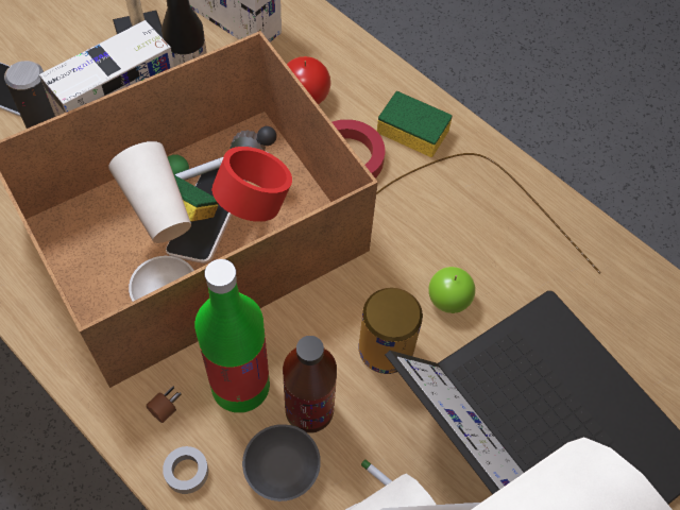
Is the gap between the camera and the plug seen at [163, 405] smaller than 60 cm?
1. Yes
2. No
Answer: 2.
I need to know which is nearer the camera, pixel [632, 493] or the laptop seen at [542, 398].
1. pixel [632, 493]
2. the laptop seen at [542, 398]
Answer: 1.
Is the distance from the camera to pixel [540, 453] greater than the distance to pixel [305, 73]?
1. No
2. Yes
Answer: 1.
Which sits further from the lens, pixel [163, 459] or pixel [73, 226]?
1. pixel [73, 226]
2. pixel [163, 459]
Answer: 1.
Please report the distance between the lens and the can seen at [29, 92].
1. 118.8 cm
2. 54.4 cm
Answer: 1.
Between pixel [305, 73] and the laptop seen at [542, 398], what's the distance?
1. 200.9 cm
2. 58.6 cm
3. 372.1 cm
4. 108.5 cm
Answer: 2.
